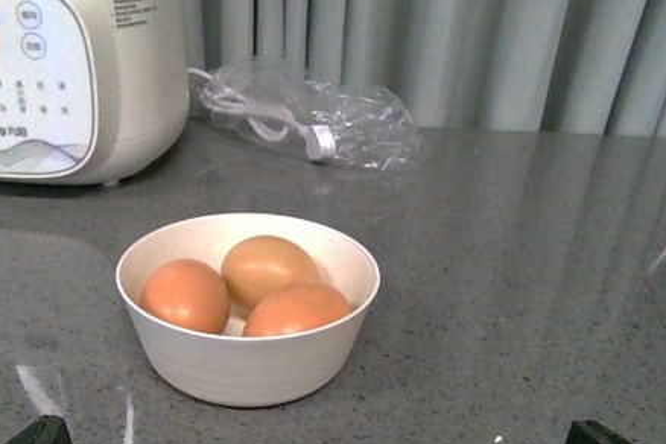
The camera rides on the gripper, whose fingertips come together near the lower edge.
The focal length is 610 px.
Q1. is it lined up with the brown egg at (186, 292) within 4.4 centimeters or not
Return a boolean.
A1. false

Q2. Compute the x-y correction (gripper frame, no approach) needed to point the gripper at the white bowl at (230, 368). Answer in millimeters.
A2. 19 left, 75 down

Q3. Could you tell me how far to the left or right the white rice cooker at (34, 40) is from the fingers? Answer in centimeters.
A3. 15.7 left

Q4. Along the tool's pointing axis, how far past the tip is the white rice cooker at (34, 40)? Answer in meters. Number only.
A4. 0.356

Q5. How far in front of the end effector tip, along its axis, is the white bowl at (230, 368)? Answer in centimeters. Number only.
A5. 11.9

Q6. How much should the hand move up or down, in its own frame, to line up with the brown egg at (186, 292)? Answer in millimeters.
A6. 62 down

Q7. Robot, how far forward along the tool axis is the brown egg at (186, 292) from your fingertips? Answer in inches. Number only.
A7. 6.2

